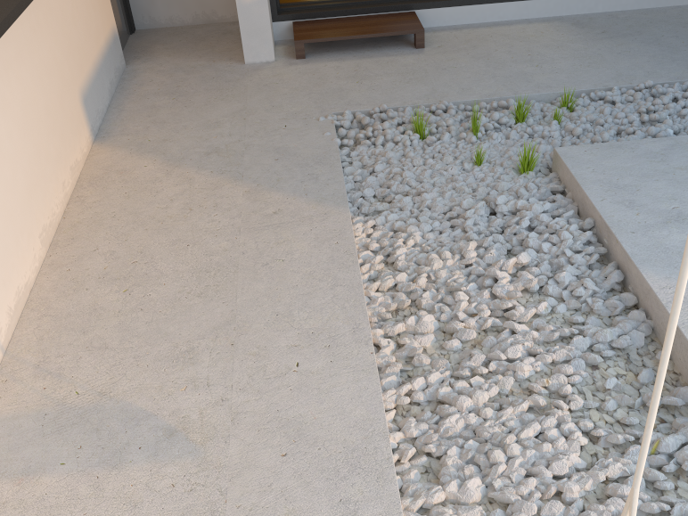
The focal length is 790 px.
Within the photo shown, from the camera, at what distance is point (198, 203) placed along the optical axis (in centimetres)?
305

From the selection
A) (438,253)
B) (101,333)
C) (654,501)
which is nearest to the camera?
(654,501)

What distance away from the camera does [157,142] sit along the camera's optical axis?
11.7 feet

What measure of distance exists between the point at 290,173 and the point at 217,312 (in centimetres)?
94

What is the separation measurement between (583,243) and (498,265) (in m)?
0.34

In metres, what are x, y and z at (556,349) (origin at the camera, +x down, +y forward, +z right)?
(0.26, 2.20, 0.60)

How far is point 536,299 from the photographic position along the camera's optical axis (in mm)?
2460

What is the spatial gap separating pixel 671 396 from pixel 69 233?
2117mm

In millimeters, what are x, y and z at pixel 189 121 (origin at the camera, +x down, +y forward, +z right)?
(-627, 3738, -714)

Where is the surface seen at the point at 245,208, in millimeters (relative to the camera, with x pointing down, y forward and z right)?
(-181, 2988, -368)

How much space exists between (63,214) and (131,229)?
1.07 feet

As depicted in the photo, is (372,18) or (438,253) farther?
(372,18)

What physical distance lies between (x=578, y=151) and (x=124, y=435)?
6.59 feet

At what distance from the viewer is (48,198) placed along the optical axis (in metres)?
2.91

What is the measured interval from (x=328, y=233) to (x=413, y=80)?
1.50 meters

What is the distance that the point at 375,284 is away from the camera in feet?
8.31

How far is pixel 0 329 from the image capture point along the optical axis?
7.66 feet

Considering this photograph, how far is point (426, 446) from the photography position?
192cm

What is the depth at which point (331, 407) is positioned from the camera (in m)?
2.04

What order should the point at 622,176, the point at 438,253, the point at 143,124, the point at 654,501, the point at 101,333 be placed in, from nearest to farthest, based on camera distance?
the point at 654,501 → the point at 101,333 → the point at 438,253 → the point at 622,176 → the point at 143,124

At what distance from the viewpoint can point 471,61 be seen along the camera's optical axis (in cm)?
417

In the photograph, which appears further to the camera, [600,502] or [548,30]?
[548,30]

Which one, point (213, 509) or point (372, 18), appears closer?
point (213, 509)
